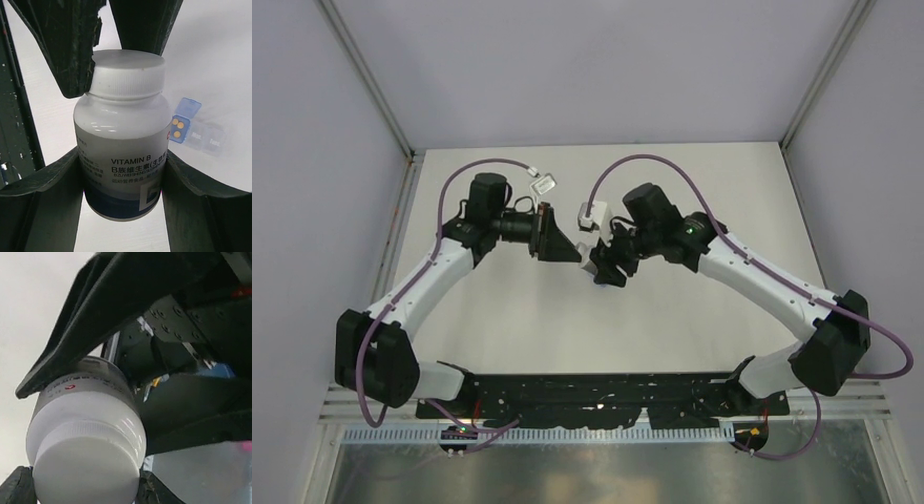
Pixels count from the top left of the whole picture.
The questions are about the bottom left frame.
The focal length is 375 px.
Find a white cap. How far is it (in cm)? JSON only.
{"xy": [87, 471], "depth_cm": 13.2}
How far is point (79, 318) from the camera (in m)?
0.150
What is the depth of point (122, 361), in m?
0.575
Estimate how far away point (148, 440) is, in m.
0.183
